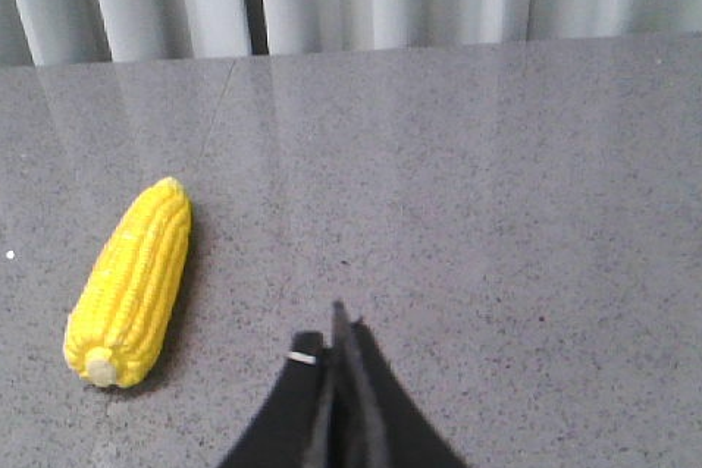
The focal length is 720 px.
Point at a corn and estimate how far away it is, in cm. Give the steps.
Position in the image: (116, 324)
Edge pixels: (95, 262), (172, 300)
Span in pixels = √((172 - 95)² + (300 - 262)²) = 86 px
Physical span ≈ 4.8 cm
Distance = focal length × physical span / span in pixels = 720 × 4.8 / 86 = 40.2 cm
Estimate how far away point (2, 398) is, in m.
0.391
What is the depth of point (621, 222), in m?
0.488
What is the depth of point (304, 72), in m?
0.734
